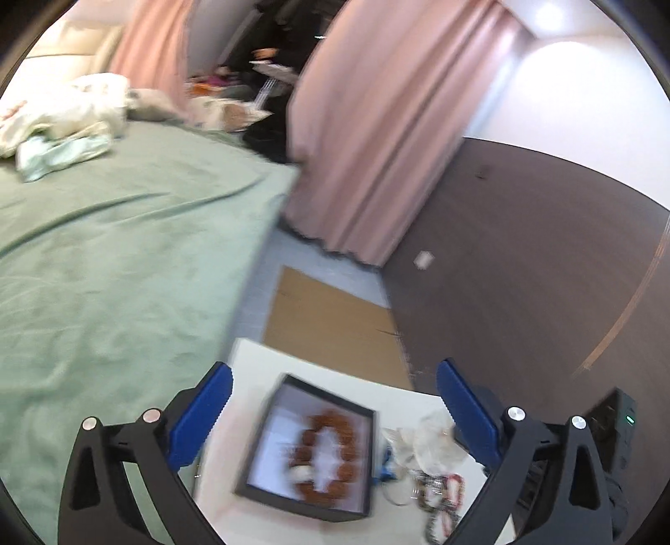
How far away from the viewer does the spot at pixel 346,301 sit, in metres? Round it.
1.38 m
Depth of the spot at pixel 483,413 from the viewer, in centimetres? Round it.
7 cm
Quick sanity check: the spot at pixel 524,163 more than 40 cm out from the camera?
yes
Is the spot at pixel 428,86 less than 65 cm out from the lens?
no
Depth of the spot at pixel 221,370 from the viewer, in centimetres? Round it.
10 cm
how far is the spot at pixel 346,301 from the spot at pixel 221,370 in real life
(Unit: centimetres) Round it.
129 cm
